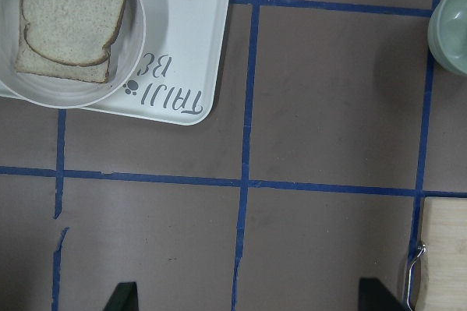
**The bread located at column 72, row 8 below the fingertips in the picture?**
No.

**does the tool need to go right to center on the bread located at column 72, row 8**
No.

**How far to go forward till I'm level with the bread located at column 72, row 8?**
Looks like 28.0 cm.

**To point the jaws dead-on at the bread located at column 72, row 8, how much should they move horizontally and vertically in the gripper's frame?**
Move the gripper 18.1 cm left and 19.9 cm up.

